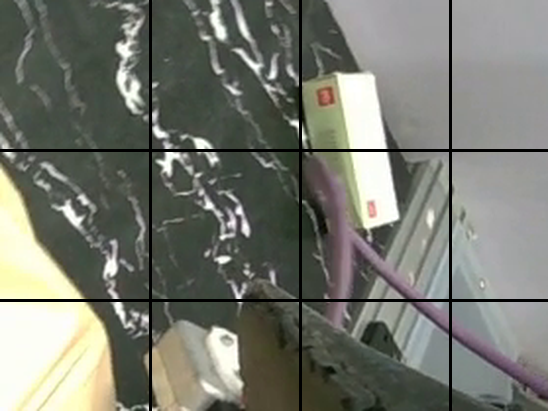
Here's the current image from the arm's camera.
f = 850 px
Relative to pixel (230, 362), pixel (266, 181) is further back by 26.8 centimetres.
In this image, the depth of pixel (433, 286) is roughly 79.8 centimetres.
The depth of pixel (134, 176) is 48.9 centimetres.
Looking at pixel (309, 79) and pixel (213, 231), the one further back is pixel (309, 79).
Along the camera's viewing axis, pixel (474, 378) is 83.5 centimetres out.
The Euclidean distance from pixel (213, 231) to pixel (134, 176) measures 7.6 centimetres.
